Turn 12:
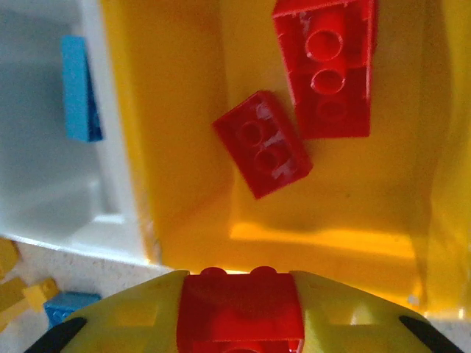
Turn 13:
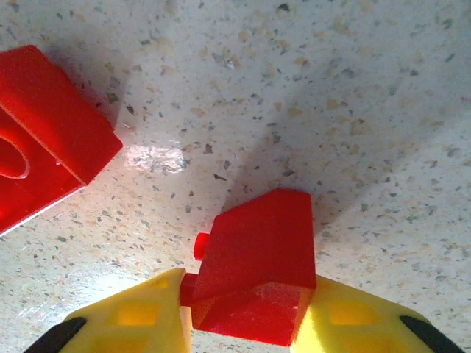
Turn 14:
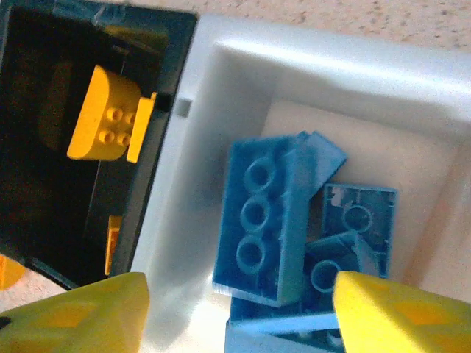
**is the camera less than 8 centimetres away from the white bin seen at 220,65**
Nope.

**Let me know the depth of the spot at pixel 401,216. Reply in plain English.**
The spot at pixel 401,216 sits about 15 centimetres away.

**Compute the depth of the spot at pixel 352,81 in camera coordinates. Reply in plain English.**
The depth is 10 centimetres.

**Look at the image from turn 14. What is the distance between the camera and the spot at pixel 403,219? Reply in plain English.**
It's 15 centimetres away.

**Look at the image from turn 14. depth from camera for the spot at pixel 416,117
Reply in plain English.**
Around 11 centimetres.

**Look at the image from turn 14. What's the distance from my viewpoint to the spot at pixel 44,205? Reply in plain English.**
Approximately 20 centimetres.

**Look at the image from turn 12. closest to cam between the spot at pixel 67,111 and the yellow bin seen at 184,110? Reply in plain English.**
The yellow bin seen at 184,110 is closer to the camera.

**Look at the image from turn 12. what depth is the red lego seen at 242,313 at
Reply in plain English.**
Close to 7 centimetres.

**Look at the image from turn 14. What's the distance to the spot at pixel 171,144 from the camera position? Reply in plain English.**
The depth is 11 centimetres.

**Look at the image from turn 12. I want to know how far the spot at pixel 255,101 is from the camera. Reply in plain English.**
It's roughly 15 centimetres from the lens.

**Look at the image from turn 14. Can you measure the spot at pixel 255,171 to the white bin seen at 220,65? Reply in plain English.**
Roughly 4 centimetres.

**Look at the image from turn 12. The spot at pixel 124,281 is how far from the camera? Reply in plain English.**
Depth: 27 centimetres.

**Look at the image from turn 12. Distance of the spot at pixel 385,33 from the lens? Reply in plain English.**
Roughly 13 centimetres from the viewpoint.

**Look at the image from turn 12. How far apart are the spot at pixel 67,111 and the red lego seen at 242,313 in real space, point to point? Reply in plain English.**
Close to 17 centimetres.

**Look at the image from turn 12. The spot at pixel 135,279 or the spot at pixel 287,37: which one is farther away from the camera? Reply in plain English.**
the spot at pixel 135,279

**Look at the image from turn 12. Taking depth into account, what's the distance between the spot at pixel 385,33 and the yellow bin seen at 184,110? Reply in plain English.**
They're about 10 centimetres apart.

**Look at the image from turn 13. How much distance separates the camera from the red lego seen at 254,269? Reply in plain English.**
Looks like 7 centimetres.

